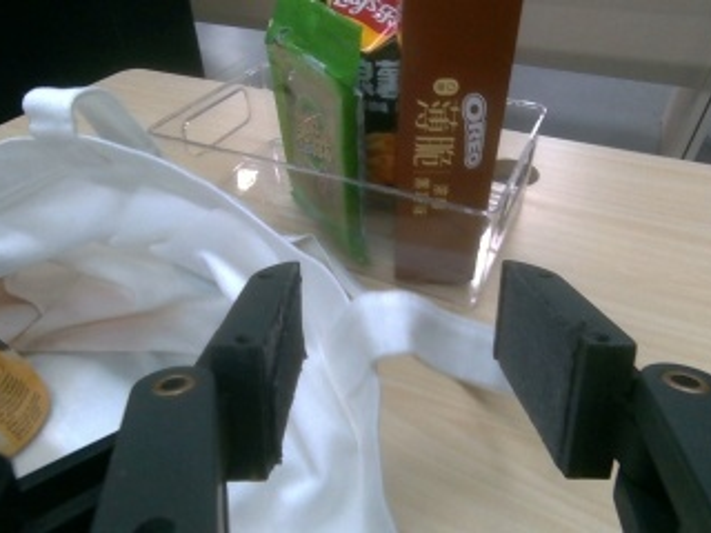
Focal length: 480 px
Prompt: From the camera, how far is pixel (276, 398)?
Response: ~3.0 in

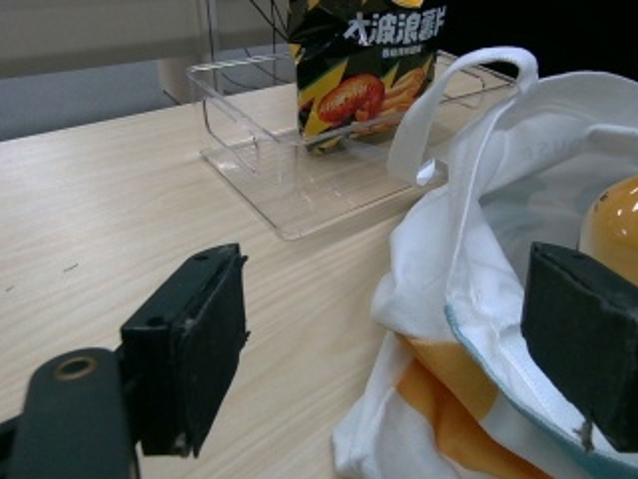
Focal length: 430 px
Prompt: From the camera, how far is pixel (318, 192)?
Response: ~14.5 in

